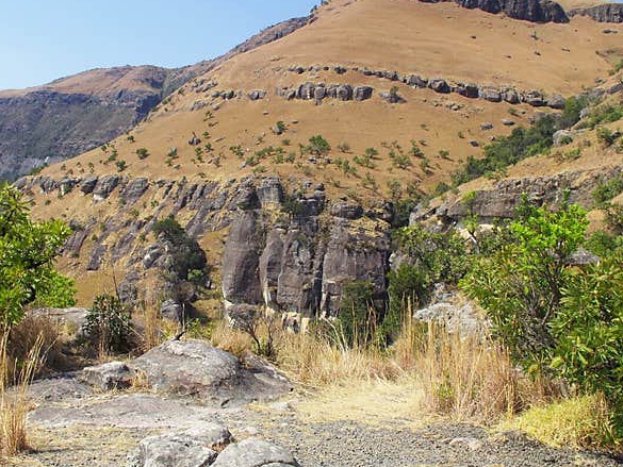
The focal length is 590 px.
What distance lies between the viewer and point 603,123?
152 feet

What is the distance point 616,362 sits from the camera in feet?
14.4

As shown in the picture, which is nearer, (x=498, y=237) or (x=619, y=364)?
(x=619, y=364)

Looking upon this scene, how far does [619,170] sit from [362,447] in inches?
1462

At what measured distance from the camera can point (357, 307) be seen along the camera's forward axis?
108ft

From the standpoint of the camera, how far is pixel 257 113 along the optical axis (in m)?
77.2

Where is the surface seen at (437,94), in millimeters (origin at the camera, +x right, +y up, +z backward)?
(16612, 18628, -82401)

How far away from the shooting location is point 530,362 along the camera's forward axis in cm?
526

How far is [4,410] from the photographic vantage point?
404cm

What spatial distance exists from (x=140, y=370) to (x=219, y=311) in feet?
139

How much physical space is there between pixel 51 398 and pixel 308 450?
9.44ft

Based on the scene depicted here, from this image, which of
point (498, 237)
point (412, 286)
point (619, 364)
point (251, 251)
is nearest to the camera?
point (619, 364)

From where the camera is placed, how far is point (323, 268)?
4993 centimetres

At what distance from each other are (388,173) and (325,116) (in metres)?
15.6

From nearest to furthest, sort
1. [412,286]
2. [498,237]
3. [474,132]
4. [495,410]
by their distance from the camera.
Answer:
[495,410] < [498,237] < [412,286] < [474,132]

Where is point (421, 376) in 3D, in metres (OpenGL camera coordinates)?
(1.25, -1.65, -6.94)

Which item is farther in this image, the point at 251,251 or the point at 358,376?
the point at 251,251

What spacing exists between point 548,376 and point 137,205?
63485 millimetres

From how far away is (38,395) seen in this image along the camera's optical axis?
18.9ft

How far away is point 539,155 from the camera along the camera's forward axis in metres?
46.4

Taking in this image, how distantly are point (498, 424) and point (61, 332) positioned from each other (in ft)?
18.5

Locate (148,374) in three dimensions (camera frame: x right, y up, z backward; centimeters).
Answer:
(-183, -159, -648)

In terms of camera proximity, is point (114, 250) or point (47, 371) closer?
point (47, 371)
